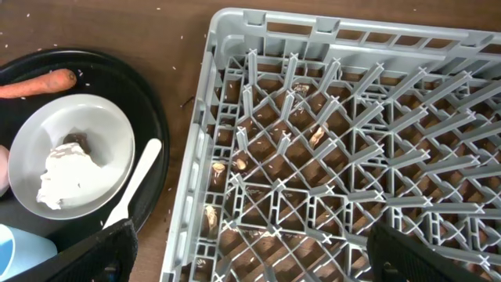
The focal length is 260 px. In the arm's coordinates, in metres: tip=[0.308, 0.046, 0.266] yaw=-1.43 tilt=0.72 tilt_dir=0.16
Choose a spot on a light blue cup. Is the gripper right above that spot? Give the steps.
Light blue cup: at (27, 249)
Where the gripper would land: (252, 221)
Offset right in the image ≈ -0.259 m
Offset up in the image ≈ -0.034 m
Image right, in the arm's axes = (cos(yaw), sin(yaw)) = (cos(-1.43), sin(-1.43)) = (0.140, -0.990)
Image up, in the arm's axes = (-sin(yaw), cos(yaw)) = (0.990, 0.140)
Move = offset right * image right + offset up * image up = -0.259 * (0.140, -0.990) + (-0.034) * (0.990, 0.140) = (-0.070, 0.252) m
Target = tip + move = (0.308, 0.046) + (-0.070, 0.252) = (0.238, 0.298) m
Distance to move = sqrt((-0.070)^2 + 0.252^2) = 0.262 m
Lined up (within 0.02 m)? 0.262 >= 0.02, so no
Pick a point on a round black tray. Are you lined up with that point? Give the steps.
Round black tray: at (110, 81)
Where the gripper would land: (252, 221)
Offset right in the image ≈ -0.237 m
Offset up in the image ≈ 0.218 m
Image right, in the arm's axes = (cos(yaw), sin(yaw)) = (cos(-1.43), sin(-1.43)) = (0.140, -0.990)
Image up, in the arm's axes = (-sin(yaw), cos(yaw)) = (0.990, 0.140)
Move = offset right * image right + offset up * image up = -0.237 * (0.140, -0.990) + 0.218 * (0.990, 0.140) = (0.183, 0.265) m
Target = tip + move = (0.308, 0.046) + (0.183, 0.265) = (0.491, 0.311) m
Distance to move = sqrt(0.183^2 + 0.265^2) = 0.322 m
Lined up (within 0.02 m)? 0.322 >= 0.02, so no
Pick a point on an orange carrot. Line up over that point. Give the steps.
Orange carrot: at (56, 81)
Where the gripper would land: (252, 221)
Offset right in the image ≈ -0.305 m
Offset up in the image ≈ 0.202 m
Image right, in the arm's axes = (cos(yaw), sin(yaw)) = (cos(-1.43), sin(-1.43)) = (0.140, -0.990)
Image up, in the arm's axes = (-sin(yaw), cos(yaw)) = (0.990, 0.140)
Move = offset right * image right + offset up * image up = -0.305 * (0.140, -0.990) + 0.202 * (0.990, 0.140) = (0.157, 0.330) m
Target = tip + move = (0.308, 0.046) + (0.157, 0.330) = (0.465, 0.376) m
Distance to move = sqrt(0.157^2 + 0.330^2) = 0.365 m
Lined up before the move (within 0.02 m)? 0.365 >= 0.02, so no
